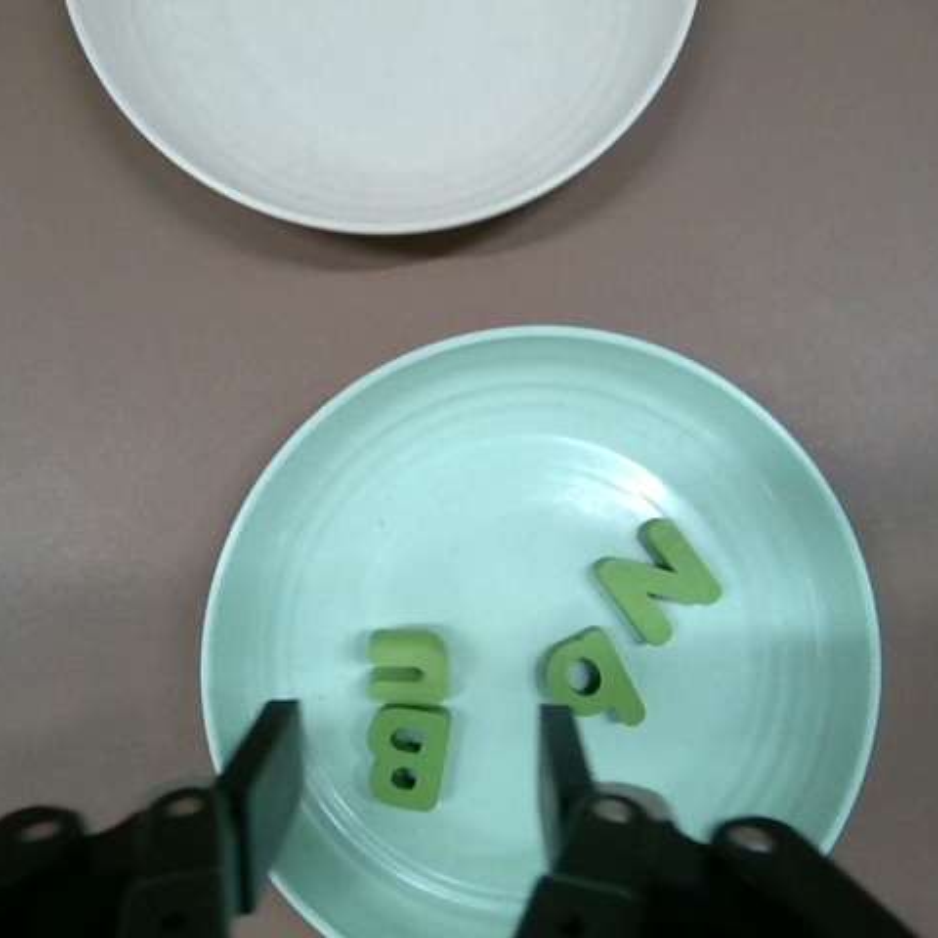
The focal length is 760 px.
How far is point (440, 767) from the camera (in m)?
0.23
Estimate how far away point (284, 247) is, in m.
0.25
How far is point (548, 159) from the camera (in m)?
0.24
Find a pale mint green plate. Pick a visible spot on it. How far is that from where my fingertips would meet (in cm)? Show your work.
Where the fingertips would meet: pixel (417, 763), depth ≈ 16.4 cm
Pale mint green plate: pixel (448, 499), depth ≈ 24.2 cm
Ahead = object depth - fingertip depth = 24.2 - 16.4 = 7.8 cm
Right of the fingertips ≈ 0.5 cm
Down from the fingertips ≈ -5.5 cm
Straight-line distance = √(ahead² + right² + down²) = √(7.8² + 0.5² + (-5.5)²) = 9.6 cm
